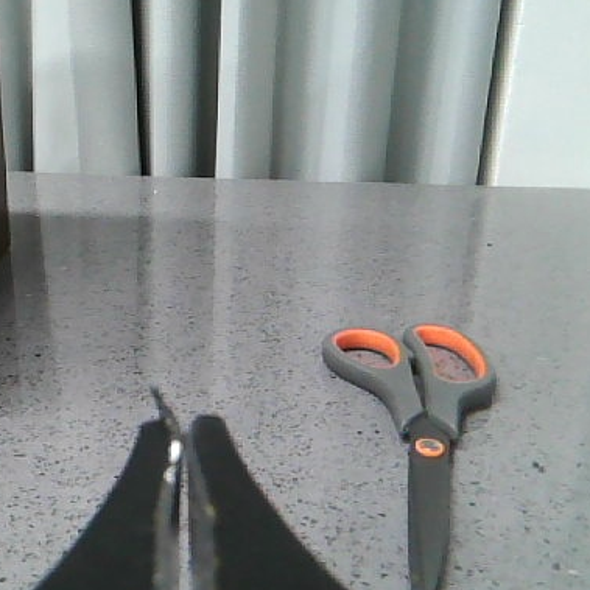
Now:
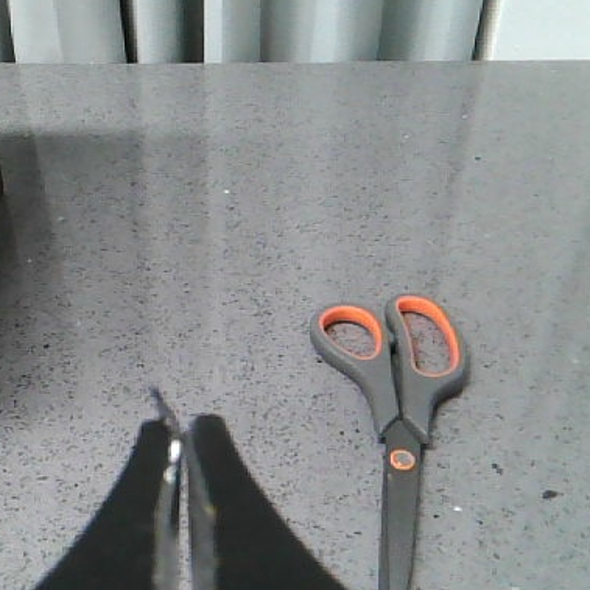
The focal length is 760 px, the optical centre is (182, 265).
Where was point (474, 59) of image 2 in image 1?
[478, 184]
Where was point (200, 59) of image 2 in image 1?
[211, 175]
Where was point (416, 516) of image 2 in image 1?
[449, 502]
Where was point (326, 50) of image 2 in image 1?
[334, 169]
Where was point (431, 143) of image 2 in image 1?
[442, 234]
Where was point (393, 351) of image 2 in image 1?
[413, 364]
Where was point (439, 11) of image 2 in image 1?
[442, 138]
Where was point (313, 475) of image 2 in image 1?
[328, 465]
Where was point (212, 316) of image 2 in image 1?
[217, 341]
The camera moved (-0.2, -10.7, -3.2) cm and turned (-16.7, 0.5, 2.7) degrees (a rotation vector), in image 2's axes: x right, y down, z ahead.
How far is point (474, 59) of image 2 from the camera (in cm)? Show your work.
Match in image 1: (478, 184)
Lens distortion: small
With the camera's turn undone = (478, 184) rotated by (16.7, -0.5, -2.7) degrees = (484, -69)
Parallax in y = -69 - 59 = -128 px
Pixels from centre = -69 - 265 = -334 px
Depth = (focal length * move down - pixels from centre * move ahead) / parallax = (760 * (-10.7) - (-334) * (-3.2)) / (-128) = (-8132 - 1068.8) / (-128) = -9200.8 / (-128) = 71.9 cm
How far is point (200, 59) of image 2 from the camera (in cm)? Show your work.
Match in image 1: (211, 175)
Lens distortion: small
With the camera's turn undone = (211, 175) rotated by (16.7, -0.5, -2.7) degrees = (196, -66)
Parallax in y = -66 - 59 = -125 px
Pixels from centre = -66 - 265 = -331 px
Depth = (focal length * move down - pixels from centre * move ahead) / parallax = (760 * (-10.7) - (-331) * (-3.2)) / (-125) = (-8132 - 1059.2) / (-125) = -9191.2 / (-125) = 73.5 cm
